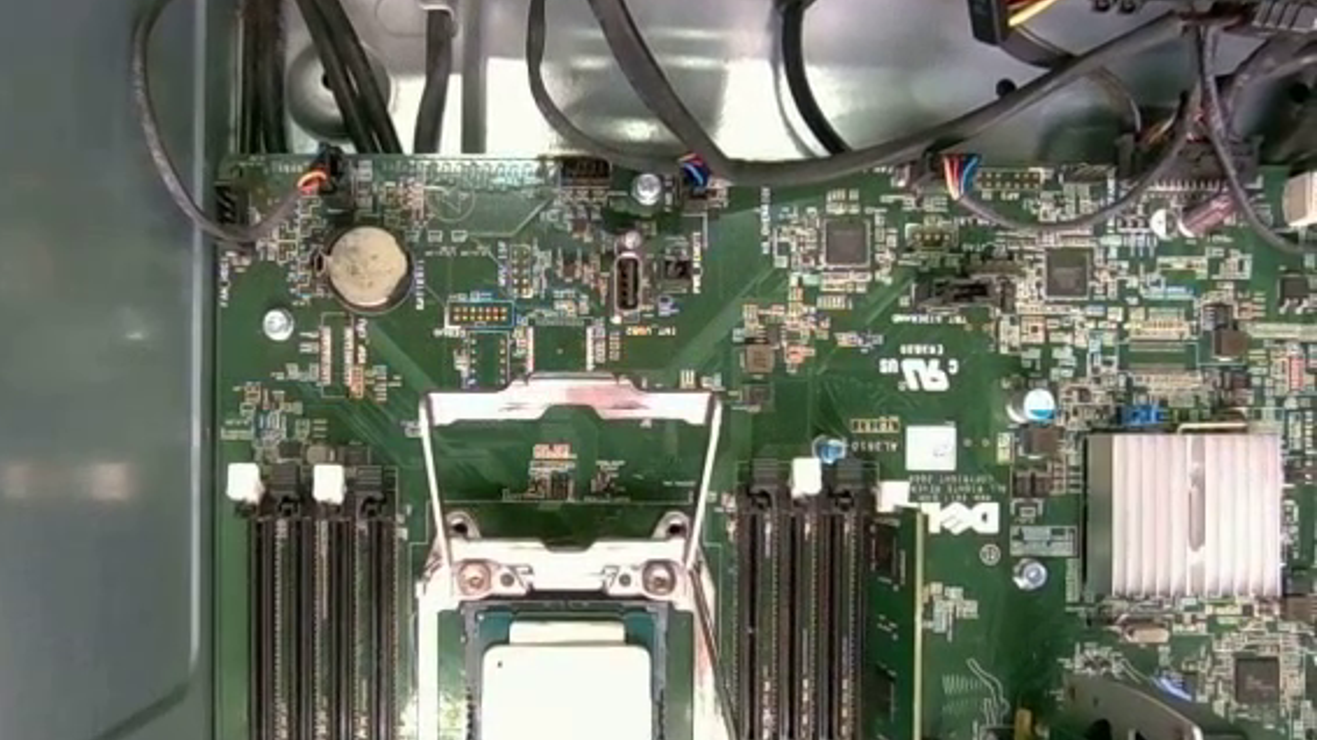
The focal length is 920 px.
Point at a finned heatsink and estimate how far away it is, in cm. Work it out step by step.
Position in the image: (1185, 506)
Edge pixels: (1183, 433), (1183, 596)
Apparent span = 596 - 433 = 163 px
Physical span: about 4.1 cm
Distance = focal length * physical span / apparent span = 920 * 4.1 / 163 = 23.1 cm
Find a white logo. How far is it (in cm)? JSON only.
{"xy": [952, 517], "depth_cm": 23.9}
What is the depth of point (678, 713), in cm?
23.6
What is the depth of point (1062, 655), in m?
0.239
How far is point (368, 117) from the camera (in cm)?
24.7
